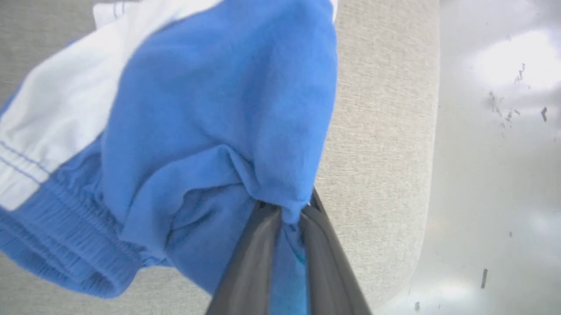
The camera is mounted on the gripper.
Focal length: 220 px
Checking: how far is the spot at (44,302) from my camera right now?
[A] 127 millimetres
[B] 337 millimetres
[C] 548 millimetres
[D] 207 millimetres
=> [A] 127 millimetres
